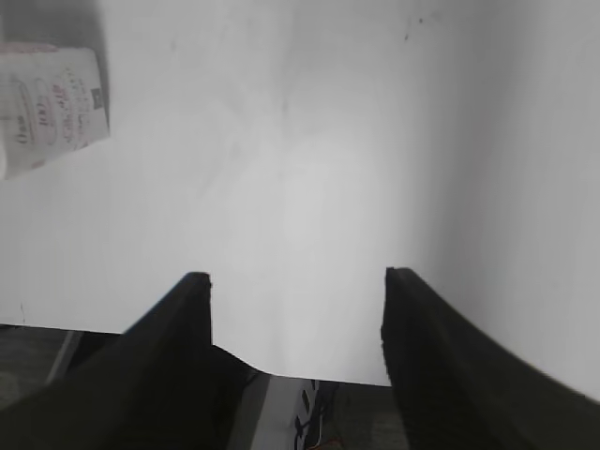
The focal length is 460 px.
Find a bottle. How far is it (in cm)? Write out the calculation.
Pixel: (52, 84)
Edge pixels: (54, 46), (54, 157)
Apparent size = 157 - 46 = 111 px
Real size: about 5.7 cm
Depth = focal length * real size / apparent size = 460 * 5.7 / 111 = 23.6 cm
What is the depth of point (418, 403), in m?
0.094
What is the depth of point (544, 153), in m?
0.253
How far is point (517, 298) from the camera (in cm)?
28.7
